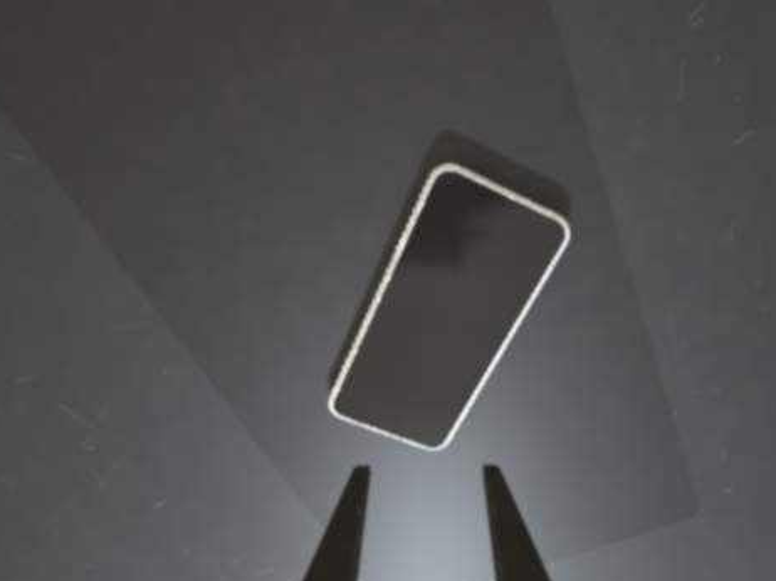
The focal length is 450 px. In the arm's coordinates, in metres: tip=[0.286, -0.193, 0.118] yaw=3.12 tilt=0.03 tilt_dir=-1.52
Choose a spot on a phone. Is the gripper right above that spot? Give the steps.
Phone: at (447, 306)
Spot straight below the gripper: (427, 328)
Offset right in the image ≈ 0.010 m
Offset up in the image ≈ 0.011 m
Image right, in the arm's axes = (cos(yaw), sin(yaw)) = (cos(3.12), sin(3.12)) = (-1.000, 0.022)
Image up, in the arm's axes = (-sin(yaw), cos(yaw)) = (-0.022, -1.000)
Move = offset right × image right + offset up × image up = 0.010 × (-1.000, 0.022) + 0.011 × (-0.022, -1.000) = (-0.010, -0.011) m
New position = tip + move = (0.286, -0.193) + (-0.010, -0.011) = (0.276, -0.204) m
Length of the move = √((-0.010)² + (-0.011)²) = 0.015 m
Lined up (within 0.02 m)? 0.015 < 0.02, so yes
